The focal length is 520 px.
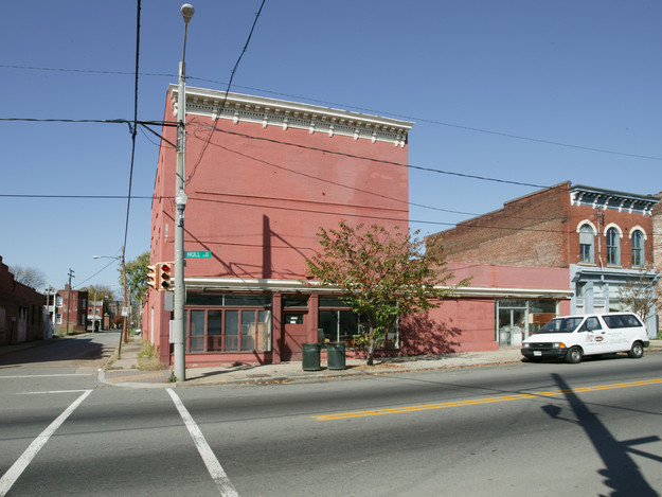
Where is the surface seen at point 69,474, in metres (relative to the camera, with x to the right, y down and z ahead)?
(-3.06, 2.63, 6.02)

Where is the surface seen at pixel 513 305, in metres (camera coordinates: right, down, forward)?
(9.36, 2.94, 26.73)

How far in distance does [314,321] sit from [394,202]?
6668 millimetres

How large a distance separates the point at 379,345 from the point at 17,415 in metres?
15.1

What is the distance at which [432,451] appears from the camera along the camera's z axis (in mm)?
6872

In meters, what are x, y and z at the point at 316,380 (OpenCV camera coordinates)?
(-0.45, 4.02, 15.73)

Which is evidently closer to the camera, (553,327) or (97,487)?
(97,487)

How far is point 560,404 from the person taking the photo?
1006 centimetres

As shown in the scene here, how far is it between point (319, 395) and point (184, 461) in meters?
5.76

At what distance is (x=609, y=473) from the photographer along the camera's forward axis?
602 centimetres

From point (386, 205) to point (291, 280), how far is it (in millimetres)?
5863

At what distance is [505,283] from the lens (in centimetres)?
2655

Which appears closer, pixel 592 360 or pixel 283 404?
pixel 283 404

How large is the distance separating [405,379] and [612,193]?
21.9m

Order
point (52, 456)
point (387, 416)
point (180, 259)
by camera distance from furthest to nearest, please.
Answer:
point (180, 259), point (387, 416), point (52, 456)

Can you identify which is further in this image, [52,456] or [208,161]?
[208,161]

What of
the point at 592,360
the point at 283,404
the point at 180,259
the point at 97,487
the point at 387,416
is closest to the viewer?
the point at 97,487

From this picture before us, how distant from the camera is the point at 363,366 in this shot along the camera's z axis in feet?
62.6

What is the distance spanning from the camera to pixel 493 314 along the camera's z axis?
25.9m

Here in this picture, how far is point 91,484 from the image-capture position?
18.5 feet

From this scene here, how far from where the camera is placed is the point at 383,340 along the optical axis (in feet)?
74.4

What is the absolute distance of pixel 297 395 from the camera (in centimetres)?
1208

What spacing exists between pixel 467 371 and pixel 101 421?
11587 mm
